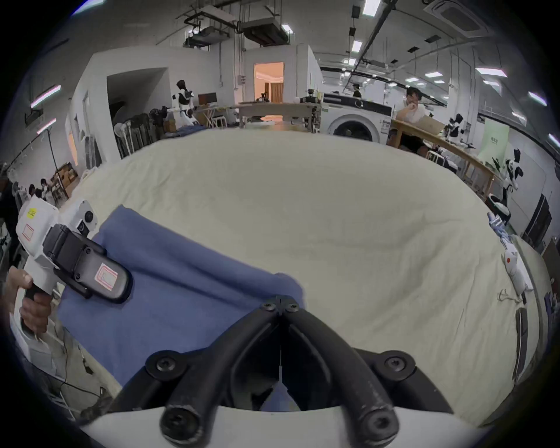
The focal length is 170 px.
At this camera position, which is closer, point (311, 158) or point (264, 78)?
point (311, 158)

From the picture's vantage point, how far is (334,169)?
0.391 metres

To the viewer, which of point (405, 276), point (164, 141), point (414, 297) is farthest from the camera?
point (164, 141)

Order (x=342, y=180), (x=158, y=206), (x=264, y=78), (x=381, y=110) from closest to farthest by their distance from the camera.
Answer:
(x=158, y=206), (x=342, y=180), (x=381, y=110), (x=264, y=78)

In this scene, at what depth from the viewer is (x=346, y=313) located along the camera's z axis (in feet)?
0.440

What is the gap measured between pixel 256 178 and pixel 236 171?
0.068 m

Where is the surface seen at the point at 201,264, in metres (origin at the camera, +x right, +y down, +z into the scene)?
(-0.095, 0.049, 0.184)

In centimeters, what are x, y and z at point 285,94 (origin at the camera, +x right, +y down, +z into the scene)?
(19.5, -463.1, 474.3)

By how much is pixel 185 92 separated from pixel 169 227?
13.248 ft

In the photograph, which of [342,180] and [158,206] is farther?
[342,180]

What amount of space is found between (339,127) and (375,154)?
801 millimetres

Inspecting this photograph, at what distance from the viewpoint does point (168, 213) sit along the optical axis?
24.7cm

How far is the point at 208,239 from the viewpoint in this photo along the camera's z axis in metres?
0.204

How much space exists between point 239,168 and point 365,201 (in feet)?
0.967

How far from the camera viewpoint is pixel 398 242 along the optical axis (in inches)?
7.89

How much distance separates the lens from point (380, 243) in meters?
0.200

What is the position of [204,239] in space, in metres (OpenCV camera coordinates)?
(-0.100, 0.020, 0.204)

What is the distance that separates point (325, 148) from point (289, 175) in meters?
0.308

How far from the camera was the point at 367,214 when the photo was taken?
0.816ft

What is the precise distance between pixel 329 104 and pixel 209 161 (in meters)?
1.155

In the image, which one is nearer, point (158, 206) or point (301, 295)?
point (301, 295)

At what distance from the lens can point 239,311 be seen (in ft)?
0.584

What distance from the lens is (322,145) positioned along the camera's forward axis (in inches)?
23.21
